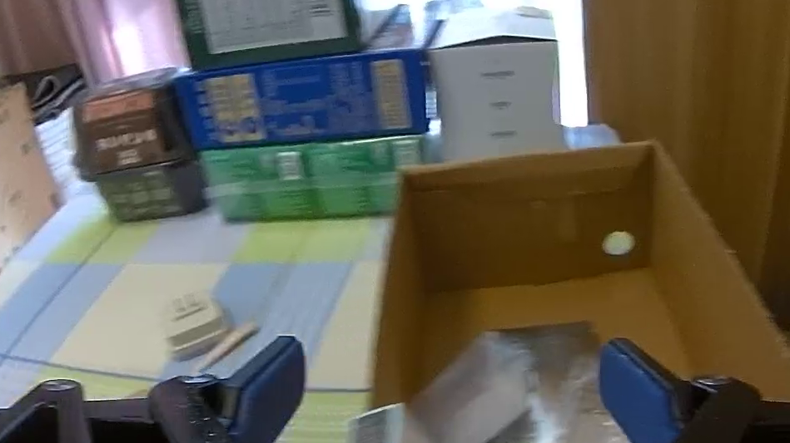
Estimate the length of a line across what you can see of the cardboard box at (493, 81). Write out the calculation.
Actual size: about 12.2 cm
Opposite edges: (435, 88), (557, 74)
Size in the image = sqrt((557 - 435)^2 + (88 - 74)^2) = 123 px
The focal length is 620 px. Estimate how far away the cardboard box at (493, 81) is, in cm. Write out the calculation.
Distance = focal length * actual size / size in the image = 620 * 12.2 / 123 = 61.5 cm
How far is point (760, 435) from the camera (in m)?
0.08
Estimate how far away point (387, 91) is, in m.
0.61
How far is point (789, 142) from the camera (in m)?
0.82
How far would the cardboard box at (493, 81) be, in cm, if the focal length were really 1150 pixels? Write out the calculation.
Distance = focal length * actual size / size in the image = 1150 * 12.2 / 123 = 114.1 cm
